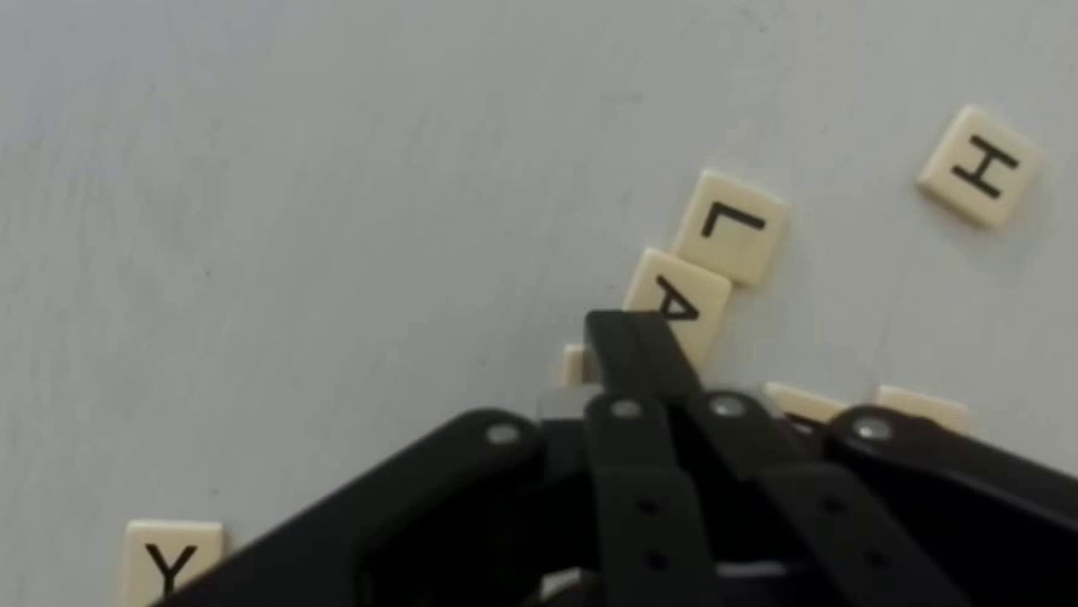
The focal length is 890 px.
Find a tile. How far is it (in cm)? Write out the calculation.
Position in the image: (984, 162)
Edge pixels: (940, 142), (1022, 195)
Apparent size = sqrt((1022 - 940)^2 + (195 - 142)^2) = 98 px
Real size ≈ 2.0 cm
Distance = focal length * real size / apparent size = 890 * 2.0 / 98 = 18.2 cm
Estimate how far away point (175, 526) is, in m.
0.174
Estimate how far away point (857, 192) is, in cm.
18.2
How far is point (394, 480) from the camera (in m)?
0.110
